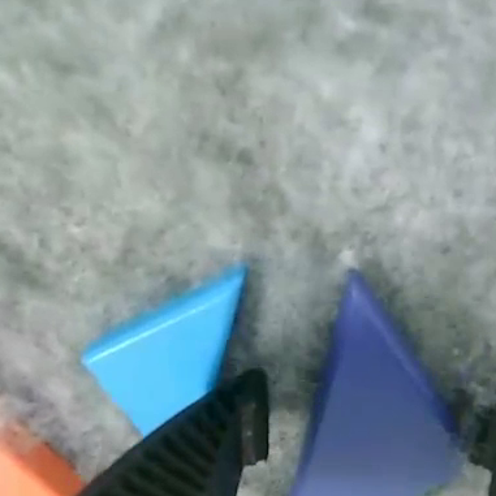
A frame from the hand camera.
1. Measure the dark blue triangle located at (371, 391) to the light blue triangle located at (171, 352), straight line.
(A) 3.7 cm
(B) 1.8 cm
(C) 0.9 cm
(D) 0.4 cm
(A)
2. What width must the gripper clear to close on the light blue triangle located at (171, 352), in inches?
0.7 in.
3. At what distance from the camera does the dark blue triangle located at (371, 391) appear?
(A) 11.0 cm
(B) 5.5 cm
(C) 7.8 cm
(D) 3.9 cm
(A)
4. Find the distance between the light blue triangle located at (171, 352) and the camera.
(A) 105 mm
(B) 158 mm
(A)
